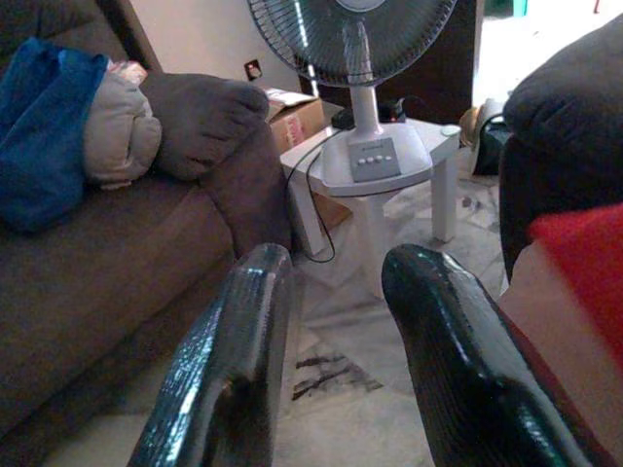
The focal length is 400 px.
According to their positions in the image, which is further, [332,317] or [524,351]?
[332,317]

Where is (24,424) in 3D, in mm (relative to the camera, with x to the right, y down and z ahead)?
(-566, 379, 775)

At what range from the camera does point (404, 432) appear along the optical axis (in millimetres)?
784

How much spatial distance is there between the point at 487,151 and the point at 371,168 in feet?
2.224

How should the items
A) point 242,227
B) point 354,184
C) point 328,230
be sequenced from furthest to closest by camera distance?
point 328,230 > point 242,227 > point 354,184

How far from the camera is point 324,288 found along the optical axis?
1103 mm

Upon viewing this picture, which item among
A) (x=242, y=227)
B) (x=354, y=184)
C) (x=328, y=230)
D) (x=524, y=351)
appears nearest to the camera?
(x=524, y=351)

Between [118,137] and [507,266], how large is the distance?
0.842 metres

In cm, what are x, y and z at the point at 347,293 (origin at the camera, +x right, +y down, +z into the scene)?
(9.2, 16.6, 107.3)

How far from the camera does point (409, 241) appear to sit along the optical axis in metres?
1.172

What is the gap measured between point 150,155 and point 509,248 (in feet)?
2.524

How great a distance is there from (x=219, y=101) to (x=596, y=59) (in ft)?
2.191

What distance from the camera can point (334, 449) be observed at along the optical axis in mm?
788

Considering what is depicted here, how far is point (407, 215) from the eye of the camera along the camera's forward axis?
1.262 m

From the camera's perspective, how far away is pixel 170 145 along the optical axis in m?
0.831

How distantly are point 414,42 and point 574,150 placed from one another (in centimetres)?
30.5

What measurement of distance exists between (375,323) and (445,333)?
0.948 m

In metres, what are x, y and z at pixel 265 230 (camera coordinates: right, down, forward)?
(-0.124, -0.005, 1.026)

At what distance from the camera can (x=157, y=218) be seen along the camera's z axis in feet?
2.689

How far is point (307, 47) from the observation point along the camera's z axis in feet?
2.123

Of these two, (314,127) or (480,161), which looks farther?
(480,161)

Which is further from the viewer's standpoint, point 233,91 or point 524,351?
point 233,91

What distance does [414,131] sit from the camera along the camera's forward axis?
0.910 m
